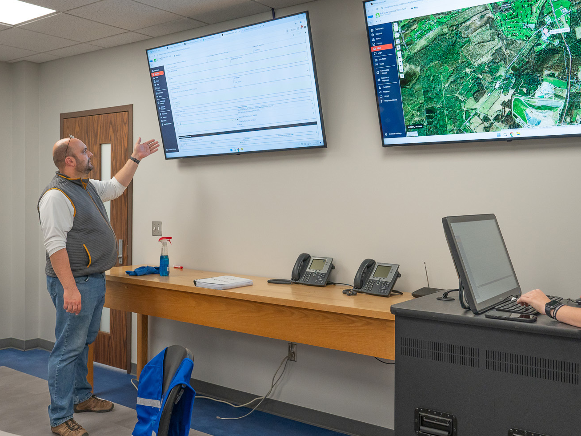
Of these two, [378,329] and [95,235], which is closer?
[378,329]

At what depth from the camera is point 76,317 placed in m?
3.41

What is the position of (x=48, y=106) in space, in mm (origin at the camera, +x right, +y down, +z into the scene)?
(-2279, -1046, 5386)

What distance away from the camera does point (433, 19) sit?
9.70 ft

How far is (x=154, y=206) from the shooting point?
462 centimetres

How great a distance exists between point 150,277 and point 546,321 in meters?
2.70

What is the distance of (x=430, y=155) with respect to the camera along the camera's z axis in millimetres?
3254

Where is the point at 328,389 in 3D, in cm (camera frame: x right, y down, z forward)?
(23, 107, 367)

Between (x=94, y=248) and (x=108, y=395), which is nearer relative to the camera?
(x=94, y=248)

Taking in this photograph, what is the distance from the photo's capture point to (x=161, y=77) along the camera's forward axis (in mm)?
4107

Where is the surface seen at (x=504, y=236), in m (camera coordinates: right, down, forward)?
(1.10, 0.10, 3.05)

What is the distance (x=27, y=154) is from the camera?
17.9ft

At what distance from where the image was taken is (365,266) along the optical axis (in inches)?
131

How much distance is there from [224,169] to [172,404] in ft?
9.11

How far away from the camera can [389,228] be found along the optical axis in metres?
3.42

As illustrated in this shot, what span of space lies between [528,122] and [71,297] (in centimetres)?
259

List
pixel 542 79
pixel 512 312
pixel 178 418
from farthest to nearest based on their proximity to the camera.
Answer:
pixel 542 79
pixel 512 312
pixel 178 418

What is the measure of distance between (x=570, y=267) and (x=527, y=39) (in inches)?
43.3

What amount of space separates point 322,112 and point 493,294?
1801mm

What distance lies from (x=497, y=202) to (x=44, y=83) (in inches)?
170

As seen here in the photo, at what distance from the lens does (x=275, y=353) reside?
3.92m

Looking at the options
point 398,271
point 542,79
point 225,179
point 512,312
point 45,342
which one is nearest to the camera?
point 512,312
